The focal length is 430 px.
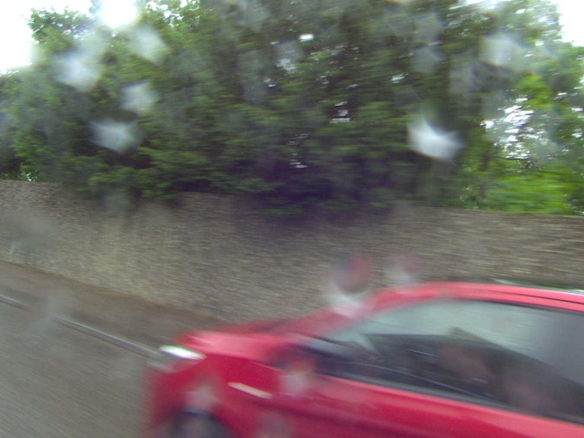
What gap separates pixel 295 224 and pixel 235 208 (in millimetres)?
1313

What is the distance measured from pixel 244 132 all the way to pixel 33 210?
317 inches

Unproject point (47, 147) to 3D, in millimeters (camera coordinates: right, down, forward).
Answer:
(-5010, -1407, 8974)

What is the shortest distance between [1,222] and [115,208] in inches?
202

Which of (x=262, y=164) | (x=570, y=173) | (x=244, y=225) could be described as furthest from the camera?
(x=570, y=173)

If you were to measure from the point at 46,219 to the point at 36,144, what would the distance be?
3021mm

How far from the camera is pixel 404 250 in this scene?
5953 mm

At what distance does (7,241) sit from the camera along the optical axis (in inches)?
471

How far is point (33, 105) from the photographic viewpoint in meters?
8.73

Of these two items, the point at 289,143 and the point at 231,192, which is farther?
the point at 231,192

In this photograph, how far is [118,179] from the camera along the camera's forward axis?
28.4 ft

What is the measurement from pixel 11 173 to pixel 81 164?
32.0 ft

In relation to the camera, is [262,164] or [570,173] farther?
[570,173]

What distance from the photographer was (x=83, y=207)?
1031cm

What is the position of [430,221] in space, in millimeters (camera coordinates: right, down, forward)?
(1910, 34, 5812)

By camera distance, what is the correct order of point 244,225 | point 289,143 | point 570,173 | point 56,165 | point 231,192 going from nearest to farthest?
point 289,143
point 231,192
point 244,225
point 56,165
point 570,173

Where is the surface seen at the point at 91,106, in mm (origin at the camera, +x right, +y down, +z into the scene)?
(-3765, -2034, 8261)

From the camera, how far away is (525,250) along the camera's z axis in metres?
5.15

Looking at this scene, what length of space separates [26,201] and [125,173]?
510 cm

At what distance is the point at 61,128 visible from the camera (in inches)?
350

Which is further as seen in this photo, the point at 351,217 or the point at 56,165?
the point at 56,165

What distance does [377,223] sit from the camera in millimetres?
6258

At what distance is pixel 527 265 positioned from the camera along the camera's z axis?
16.7 ft
